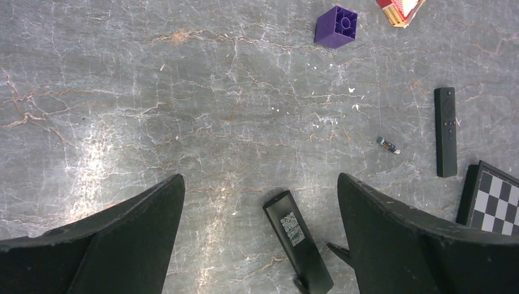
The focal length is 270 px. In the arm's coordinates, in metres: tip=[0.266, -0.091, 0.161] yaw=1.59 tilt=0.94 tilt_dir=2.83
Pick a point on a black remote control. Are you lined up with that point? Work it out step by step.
Black remote control: at (444, 93)
Where the gripper would land, going straight down: (204, 163)
Offset right in the picture ~ 0.387 m
Offset up in the picture ~ 0.102 m
Picture right, in the arm's axes = (cos(yaw), sin(yaw)) = (cos(1.59), sin(1.59)) = (-0.019, 1.000)
Picture up, in the arm's axes = (-sin(yaw), cos(yaw)) = (-1.000, -0.019)
Move = offset right * picture right + offset up * picture up = 0.387 * (-0.019, 1.000) + 0.102 * (-1.000, -0.019) = (-0.109, 0.385) m
Goal = tip + move = (0.266, -0.091) + (-0.109, 0.385) = (0.157, 0.294) m
Distance to move = sqrt((-0.109)**2 + 0.385**2) = 0.400 m
Lined up (within 0.02 m)? 0.400 >= 0.02, so no
